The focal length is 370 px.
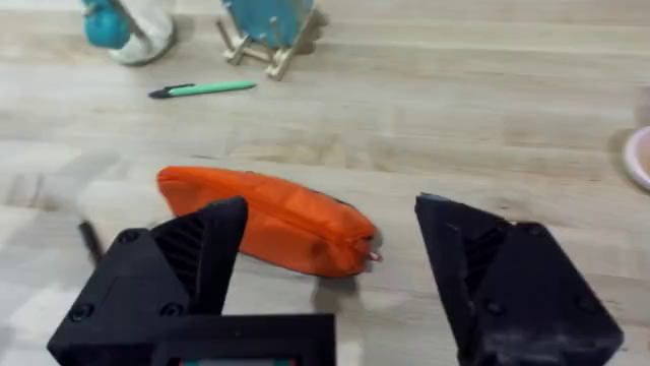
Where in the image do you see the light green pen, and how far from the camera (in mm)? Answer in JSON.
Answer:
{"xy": [203, 90], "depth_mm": 499}

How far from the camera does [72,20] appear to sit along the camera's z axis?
22.75 inches

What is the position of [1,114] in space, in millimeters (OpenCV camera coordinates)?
(-467, -90, 528)

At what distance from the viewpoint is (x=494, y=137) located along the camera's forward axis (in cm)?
43.7

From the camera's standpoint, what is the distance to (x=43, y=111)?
522mm

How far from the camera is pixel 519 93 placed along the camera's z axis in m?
0.45

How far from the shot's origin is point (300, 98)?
0.48 meters

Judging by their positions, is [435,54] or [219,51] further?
[219,51]

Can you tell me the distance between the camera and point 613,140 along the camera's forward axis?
419 mm

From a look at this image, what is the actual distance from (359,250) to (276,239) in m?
0.08

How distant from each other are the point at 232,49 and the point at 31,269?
14.37 inches

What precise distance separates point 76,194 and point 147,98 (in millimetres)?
154

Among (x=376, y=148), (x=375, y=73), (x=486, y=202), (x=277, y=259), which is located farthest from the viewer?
(x=375, y=73)

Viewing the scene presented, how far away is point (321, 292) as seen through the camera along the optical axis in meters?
0.40

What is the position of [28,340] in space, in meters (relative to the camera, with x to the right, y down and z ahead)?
(-0.335, 0.181, 0.414)

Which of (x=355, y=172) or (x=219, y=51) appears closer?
(x=355, y=172)

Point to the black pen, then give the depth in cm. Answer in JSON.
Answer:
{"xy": [90, 239], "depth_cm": 44.1}

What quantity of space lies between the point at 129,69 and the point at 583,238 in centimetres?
61.1

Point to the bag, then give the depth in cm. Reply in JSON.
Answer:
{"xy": [263, 220], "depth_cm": 34.9}

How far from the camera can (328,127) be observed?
1.525ft
